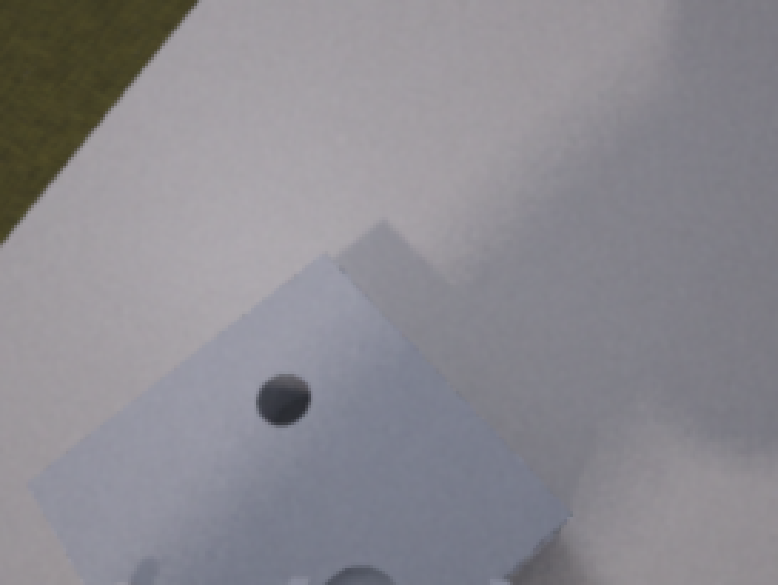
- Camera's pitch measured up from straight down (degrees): 26°
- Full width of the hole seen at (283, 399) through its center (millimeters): 15 mm
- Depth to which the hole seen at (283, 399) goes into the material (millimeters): 22 mm
